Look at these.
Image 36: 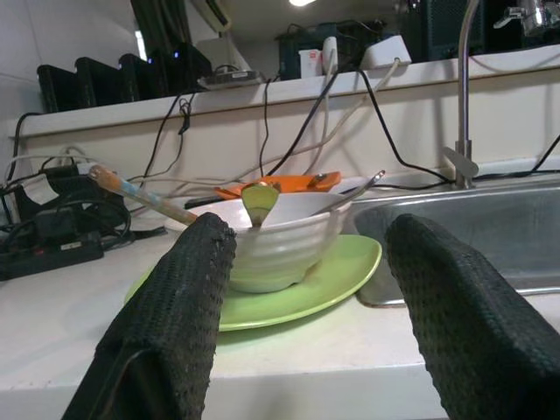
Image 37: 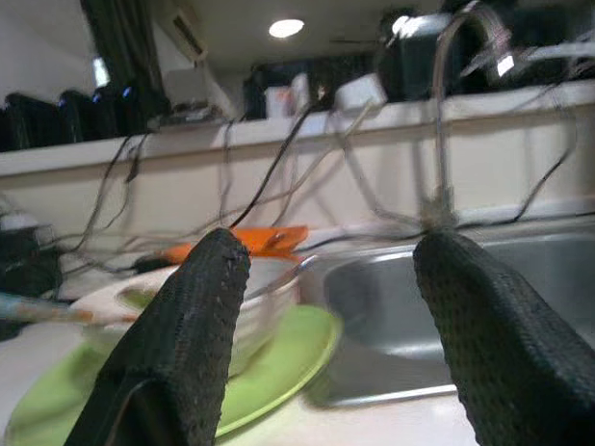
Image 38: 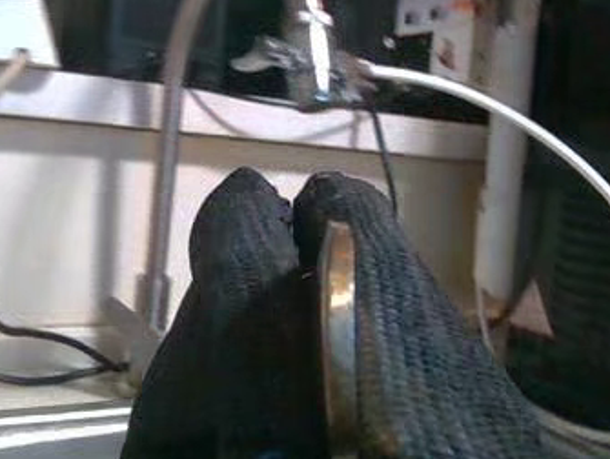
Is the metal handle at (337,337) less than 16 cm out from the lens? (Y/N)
Y
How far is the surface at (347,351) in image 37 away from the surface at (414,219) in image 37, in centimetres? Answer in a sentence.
A straight line from the surface at (347,351) in image 37 to the surface at (414,219) in image 37 would be 44.1 cm long.
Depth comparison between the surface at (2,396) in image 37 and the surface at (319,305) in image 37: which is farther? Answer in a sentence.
Comparing how far the surface at (2,396) in image 37 and the surface at (319,305) in image 37 are from the camera, the farther is the surface at (319,305) in image 37.
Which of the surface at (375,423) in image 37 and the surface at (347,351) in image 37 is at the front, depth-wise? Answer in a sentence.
Comparing the surface at (375,423) in image 37 with the surface at (347,351) in image 37, the nearer to the camera is the surface at (375,423) in image 37.
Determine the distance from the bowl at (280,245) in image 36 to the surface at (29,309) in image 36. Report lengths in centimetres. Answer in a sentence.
The vector from the bowl at (280,245) in image 36 to the surface at (29,309) in image 36 has a length of 26.8 cm.
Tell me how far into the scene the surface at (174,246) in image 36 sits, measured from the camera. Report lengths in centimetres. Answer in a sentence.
The z-distance from the camera to the surface at (174,246) in image 36 is 8.3 cm.
